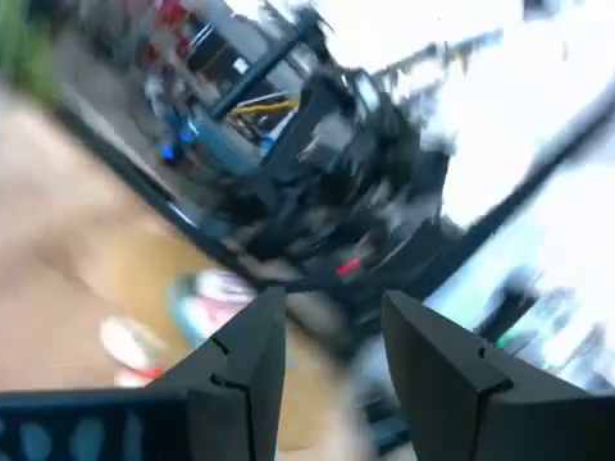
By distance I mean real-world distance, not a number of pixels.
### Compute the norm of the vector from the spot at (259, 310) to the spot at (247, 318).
0.5cm

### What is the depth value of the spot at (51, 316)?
33.5cm

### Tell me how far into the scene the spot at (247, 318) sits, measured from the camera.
8.5cm

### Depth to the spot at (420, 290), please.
77.9cm

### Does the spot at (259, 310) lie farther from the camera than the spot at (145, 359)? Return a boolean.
false

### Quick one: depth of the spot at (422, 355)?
8.1cm

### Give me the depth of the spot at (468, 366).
6.7cm

